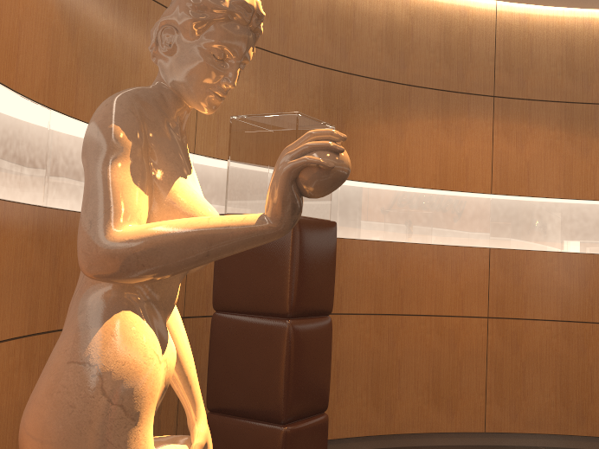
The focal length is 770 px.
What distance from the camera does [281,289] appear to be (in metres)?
3.63

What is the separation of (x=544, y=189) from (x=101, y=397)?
5.19m

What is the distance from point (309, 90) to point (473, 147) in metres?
1.45

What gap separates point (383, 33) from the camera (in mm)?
5496

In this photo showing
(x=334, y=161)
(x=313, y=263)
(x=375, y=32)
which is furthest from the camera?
(x=375, y=32)

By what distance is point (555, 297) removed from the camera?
5855 mm

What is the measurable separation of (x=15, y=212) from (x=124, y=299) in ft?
5.84

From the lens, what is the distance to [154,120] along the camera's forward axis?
136 cm

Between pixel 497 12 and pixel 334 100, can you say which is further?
pixel 497 12

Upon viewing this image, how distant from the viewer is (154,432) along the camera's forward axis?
4.08 m

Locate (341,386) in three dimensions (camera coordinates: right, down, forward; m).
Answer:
(0.28, 1.09, 5.27)

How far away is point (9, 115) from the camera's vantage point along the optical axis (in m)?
2.76

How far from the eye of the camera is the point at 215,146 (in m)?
4.48

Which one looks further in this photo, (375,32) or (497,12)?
(497,12)

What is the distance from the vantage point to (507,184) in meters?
5.84

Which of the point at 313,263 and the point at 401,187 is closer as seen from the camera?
the point at 313,263

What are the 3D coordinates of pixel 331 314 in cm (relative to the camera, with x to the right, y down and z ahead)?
(22, 61, 523)

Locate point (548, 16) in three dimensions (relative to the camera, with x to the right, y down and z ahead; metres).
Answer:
(1.93, -1.62, 5.94)

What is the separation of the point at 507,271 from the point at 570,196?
2.49 feet

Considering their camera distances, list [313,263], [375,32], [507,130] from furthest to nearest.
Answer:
[507,130] > [375,32] > [313,263]

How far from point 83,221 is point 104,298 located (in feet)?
0.44

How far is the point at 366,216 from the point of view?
541 centimetres

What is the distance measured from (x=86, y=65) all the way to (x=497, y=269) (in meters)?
3.58
